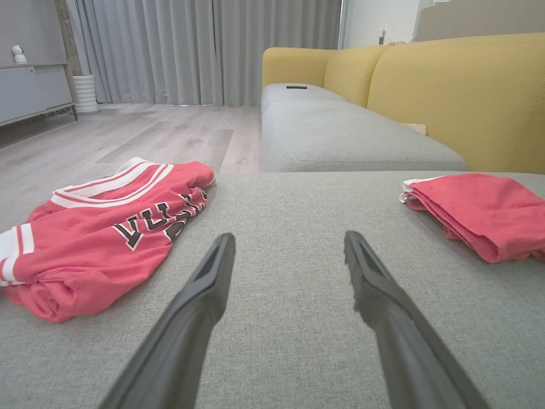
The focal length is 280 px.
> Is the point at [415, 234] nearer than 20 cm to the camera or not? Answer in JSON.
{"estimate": false}
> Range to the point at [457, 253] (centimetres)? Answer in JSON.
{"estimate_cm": 28.9}
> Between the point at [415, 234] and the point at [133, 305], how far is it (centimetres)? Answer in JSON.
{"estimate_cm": 30.3}
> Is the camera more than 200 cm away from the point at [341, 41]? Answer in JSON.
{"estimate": true}
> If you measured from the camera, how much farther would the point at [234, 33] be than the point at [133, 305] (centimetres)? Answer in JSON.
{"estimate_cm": 325.3}
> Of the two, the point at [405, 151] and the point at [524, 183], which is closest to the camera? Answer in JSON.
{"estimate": "point at [524, 183]"}
